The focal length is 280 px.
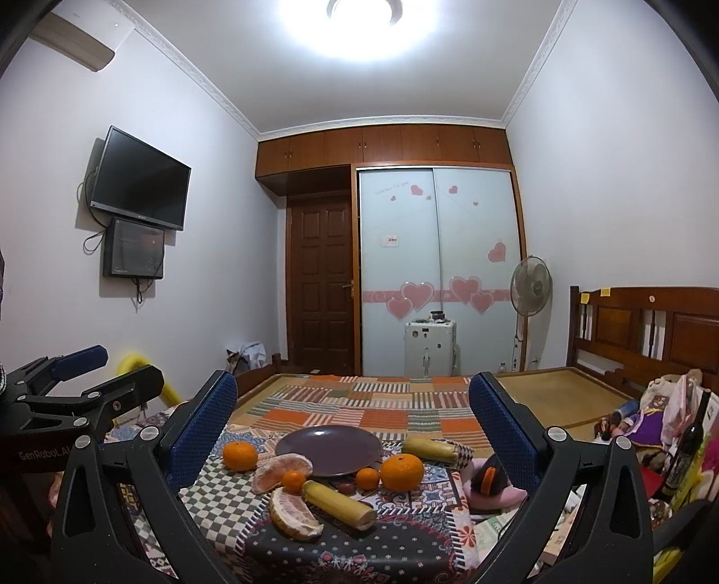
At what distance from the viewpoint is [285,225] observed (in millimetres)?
3197

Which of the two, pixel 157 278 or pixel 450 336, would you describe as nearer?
pixel 157 278

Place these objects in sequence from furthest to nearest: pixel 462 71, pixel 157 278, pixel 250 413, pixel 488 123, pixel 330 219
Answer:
1. pixel 330 219
2. pixel 488 123
3. pixel 462 71
4. pixel 157 278
5. pixel 250 413

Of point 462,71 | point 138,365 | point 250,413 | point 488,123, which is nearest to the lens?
point 250,413

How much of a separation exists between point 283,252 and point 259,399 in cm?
225.9

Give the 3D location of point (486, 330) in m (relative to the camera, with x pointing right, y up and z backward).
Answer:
(1.164, -0.276, -2.192)

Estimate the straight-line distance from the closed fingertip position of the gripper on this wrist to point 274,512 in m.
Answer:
0.287

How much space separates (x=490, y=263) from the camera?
2.195 meters

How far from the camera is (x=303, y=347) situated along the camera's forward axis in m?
3.166

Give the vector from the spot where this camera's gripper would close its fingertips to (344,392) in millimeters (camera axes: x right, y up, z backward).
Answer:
(-34, -429, -1187)

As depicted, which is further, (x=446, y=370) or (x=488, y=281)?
(x=488, y=281)

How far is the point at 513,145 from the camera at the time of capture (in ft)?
6.597

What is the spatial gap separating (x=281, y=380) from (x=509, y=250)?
6.947 ft

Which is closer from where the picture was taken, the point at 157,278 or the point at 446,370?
the point at 157,278

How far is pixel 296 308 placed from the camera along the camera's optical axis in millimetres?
3181

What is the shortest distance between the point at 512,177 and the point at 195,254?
9.098 feet

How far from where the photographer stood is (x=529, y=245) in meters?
2.053

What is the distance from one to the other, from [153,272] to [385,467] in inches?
59.54

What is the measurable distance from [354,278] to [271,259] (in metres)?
1.177

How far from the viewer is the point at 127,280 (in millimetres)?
1131

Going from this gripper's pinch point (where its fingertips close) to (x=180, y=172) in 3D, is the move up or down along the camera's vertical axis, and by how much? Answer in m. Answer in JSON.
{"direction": "up", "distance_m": 0.837}

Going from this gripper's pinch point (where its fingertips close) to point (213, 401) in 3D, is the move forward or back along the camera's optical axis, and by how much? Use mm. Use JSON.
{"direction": "back", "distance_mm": 40}

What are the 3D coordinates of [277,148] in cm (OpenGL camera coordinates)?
(-77.3, 155.6, -251.4)

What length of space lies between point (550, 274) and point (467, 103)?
1.663m

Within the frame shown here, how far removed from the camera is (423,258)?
232.2 cm

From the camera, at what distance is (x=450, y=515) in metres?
0.269

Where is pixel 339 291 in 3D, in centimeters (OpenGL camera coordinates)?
(-13.4, 7.3, -307.7)
